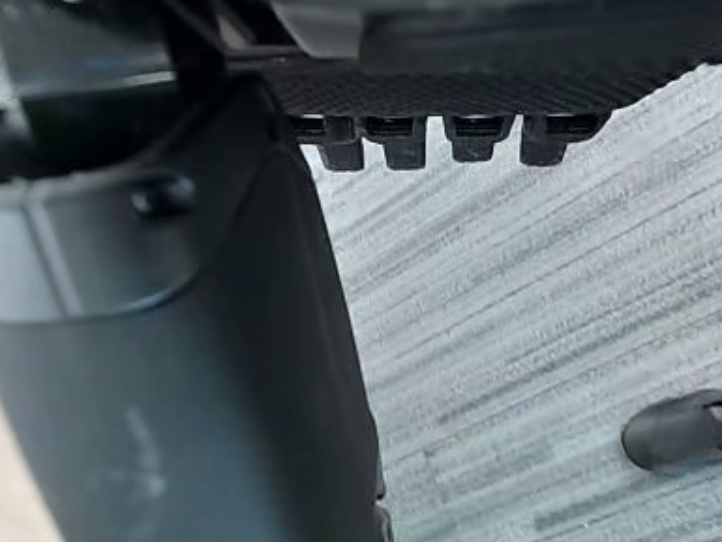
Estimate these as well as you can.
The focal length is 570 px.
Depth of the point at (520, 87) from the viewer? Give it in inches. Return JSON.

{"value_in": 3.0}

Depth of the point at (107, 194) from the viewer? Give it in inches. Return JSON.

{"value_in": 1.9}

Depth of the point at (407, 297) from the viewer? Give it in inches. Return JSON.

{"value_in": 27.7}

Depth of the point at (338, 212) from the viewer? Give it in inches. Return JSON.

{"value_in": 31.0}

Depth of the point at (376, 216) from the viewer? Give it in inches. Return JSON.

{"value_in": 29.6}

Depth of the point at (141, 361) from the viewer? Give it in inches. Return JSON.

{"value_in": 2.0}

